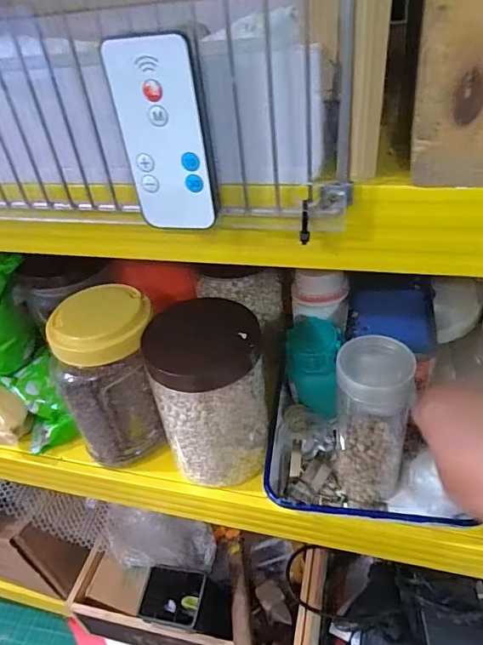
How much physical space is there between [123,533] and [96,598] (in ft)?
0.34

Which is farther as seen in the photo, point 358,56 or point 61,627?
point 61,627

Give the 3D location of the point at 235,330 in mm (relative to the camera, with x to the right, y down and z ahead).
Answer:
(-4, 6, 380)

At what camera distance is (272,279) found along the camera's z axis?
1.722 ft

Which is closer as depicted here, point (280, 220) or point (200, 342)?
point (280, 220)

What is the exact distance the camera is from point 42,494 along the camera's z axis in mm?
664

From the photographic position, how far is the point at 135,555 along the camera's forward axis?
26.84 inches

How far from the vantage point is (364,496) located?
41.3cm

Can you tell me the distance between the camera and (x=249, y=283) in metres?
0.52

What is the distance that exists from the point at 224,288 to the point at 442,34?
1.200 ft

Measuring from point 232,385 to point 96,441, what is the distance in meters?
0.16

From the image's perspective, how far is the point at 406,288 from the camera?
506 mm

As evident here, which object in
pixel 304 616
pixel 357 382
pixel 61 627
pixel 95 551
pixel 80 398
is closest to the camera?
pixel 357 382

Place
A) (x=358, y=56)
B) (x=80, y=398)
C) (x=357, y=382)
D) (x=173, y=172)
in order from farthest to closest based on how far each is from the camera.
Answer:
(x=80, y=398), (x=357, y=382), (x=173, y=172), (x=358, y=56)

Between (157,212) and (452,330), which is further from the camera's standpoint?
(452,330)

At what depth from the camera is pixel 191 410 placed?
1.271 feet

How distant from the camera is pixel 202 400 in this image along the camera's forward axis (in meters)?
0.39

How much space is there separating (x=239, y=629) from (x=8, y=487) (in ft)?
1.18

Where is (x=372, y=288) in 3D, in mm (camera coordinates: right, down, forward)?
(142, -38, 521)

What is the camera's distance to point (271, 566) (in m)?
0.72

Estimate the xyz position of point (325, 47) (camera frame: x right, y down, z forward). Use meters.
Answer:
(0.034, -0.113, 0.196)

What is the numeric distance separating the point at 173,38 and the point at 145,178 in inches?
2.42

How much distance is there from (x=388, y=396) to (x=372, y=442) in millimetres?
78
